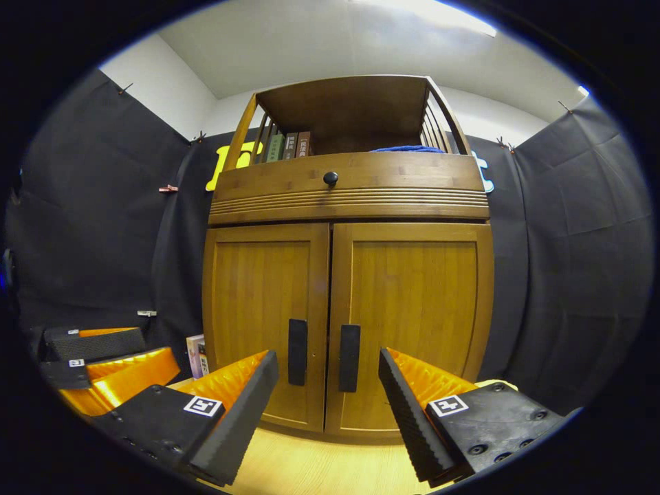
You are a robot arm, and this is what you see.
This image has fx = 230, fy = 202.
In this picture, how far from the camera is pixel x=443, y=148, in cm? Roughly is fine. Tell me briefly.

Measured from the camera, pixel x=443, y=148 is 52cm away.

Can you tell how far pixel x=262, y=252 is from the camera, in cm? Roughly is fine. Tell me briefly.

Looking through the camera, pixel x=262, y=252 is about 38cm away.

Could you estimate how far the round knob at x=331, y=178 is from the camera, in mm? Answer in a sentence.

From the viewpoint of this photo, the round knob at x=331, y=178 is 355mm away.

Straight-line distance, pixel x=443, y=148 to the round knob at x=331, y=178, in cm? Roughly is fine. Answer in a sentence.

Going straight from pixel x=443, y=148 to the round knob at x=331, y=178 covers 42cm.

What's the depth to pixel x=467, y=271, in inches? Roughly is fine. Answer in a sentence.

Relative to the camera, pixel x=467, y=271 sits at a depth of 12in.

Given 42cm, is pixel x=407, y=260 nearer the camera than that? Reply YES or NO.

YES

